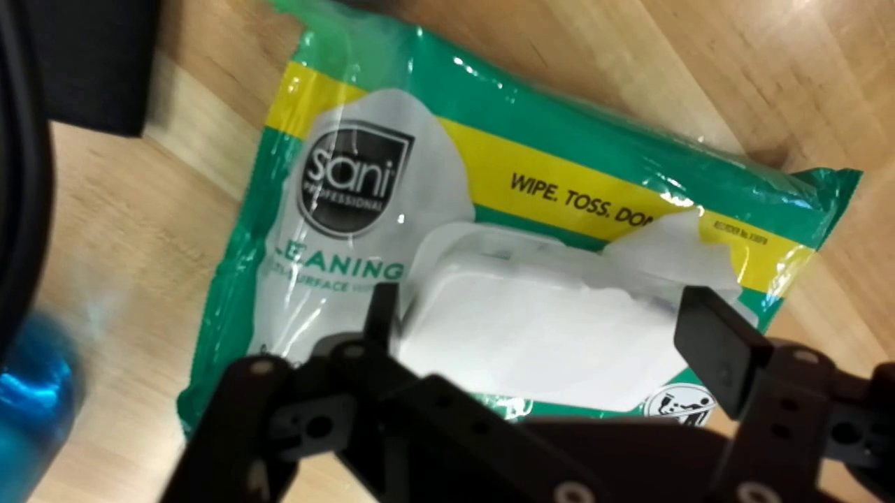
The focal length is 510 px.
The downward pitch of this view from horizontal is 64 degrees.
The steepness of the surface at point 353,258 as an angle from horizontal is 3 degrees.
